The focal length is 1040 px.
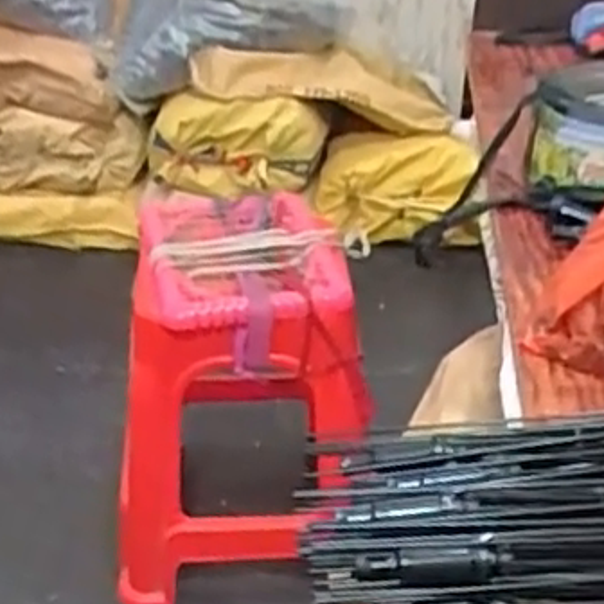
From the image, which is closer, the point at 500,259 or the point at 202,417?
the point at 500,259

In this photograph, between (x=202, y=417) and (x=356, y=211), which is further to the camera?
(x=356, y=211)

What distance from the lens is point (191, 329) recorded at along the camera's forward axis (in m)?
1.348

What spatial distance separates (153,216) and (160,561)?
0.534 m

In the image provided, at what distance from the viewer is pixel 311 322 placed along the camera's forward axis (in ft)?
4.310

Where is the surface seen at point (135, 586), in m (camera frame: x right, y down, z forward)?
(-0.258, 0.442, 1.563)

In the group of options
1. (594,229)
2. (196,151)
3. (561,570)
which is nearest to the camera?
(561,570)

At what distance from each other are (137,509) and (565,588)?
1062 millimetres

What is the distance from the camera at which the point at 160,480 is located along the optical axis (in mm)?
1471

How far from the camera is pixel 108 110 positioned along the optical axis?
2.421 m

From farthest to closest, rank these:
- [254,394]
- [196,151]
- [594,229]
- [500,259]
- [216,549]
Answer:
[196,151], [254,394], [216,549], [500,259], [594,229]

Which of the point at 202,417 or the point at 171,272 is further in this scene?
the point at 202,417

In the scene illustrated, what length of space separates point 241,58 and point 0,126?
0.593 metres

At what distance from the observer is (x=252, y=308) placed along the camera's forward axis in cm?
133.3

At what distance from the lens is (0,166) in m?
2.491

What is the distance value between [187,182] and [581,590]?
6.543 ft

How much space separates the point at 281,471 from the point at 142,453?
42.7 cm

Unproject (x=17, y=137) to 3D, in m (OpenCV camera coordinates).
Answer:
(-0.677, -0.388, 2.474)

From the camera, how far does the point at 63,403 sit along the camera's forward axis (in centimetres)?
203.6

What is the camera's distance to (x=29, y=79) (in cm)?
244.1

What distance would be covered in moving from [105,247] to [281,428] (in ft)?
2.848

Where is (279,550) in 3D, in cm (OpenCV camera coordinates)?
(-3.2, 35.6, 145.8)

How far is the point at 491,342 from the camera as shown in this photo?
1156mm
